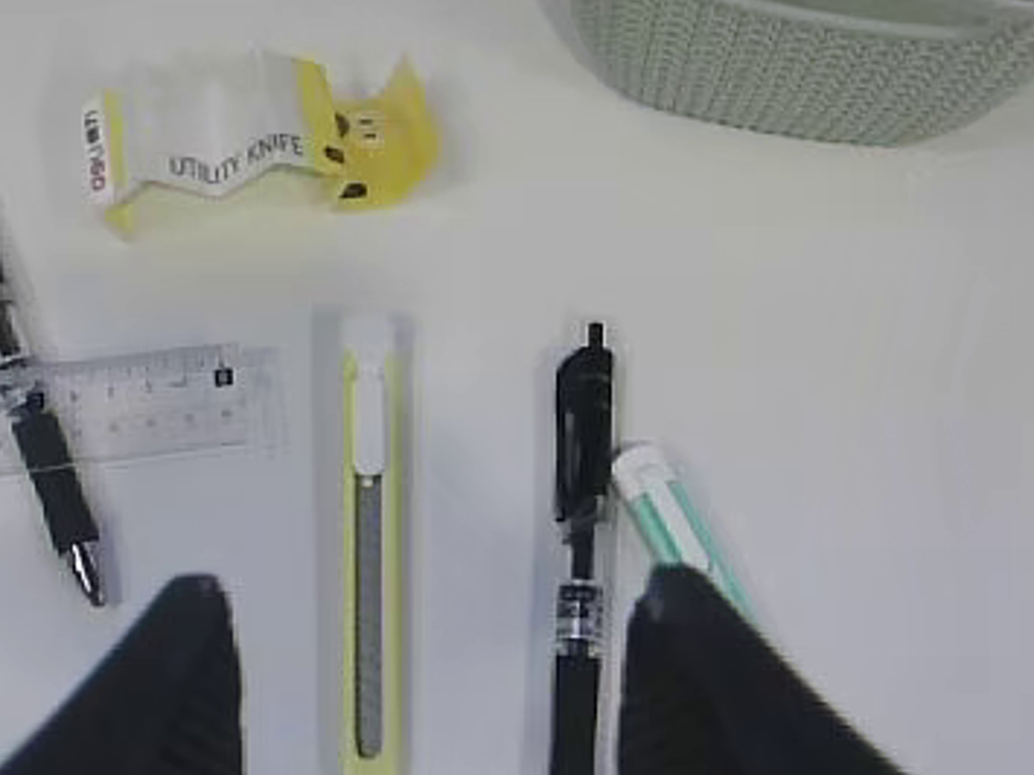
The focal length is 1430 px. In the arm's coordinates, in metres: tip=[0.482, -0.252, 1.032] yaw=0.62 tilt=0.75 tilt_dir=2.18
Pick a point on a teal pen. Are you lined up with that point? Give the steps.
Teal pen: at (659, 511)
Spot straight below the gripper: (397, 736)
Offset right in the image ≈ 0.069 m
Offset up in the image ≈ 0.055 m
Image right, in the arm's axes = (cos(yaw), sin(yaw)) = (cos(0.62), sin(0.62)) = (0.814, 0.581)
Image up, in the arm's axes = (-sin(yaw), cos(yaw)) = (-0.581, 0.814)
Move = offset right · image right + offset up · image up = 0.069 · (0.814, 0.581) + 0.055 · (-0.581, 0.814) = (0.024, 0.085) m
Target = tip + move = (0.482, -0.252) + (0.024, 0.085) = (0.506, -0.167) m
Distance to move = √(0.024² + 0.085²) = 0.088 m
Lined up (within 0.02 m)? 0.088 ≥ 0.02, so no
